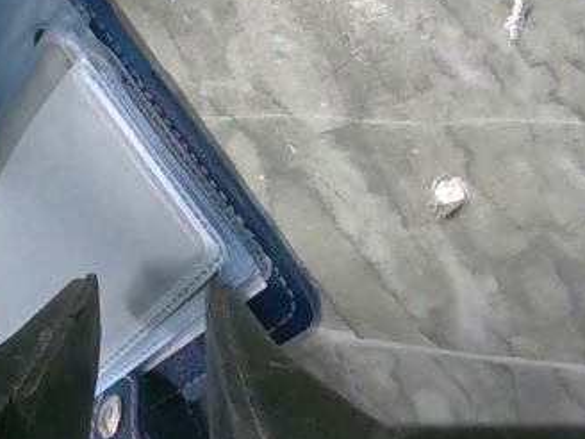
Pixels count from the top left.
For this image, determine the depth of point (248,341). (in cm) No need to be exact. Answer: That's 11 centimeters.
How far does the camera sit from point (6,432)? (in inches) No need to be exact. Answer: Roughly 3 inches.
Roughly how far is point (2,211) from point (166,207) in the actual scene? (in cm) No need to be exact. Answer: About 5 centimeters apart.
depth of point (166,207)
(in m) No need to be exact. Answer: Close to 0.15 meters.
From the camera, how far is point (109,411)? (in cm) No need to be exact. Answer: About 16 centimeters.
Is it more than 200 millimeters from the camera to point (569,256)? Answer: No.
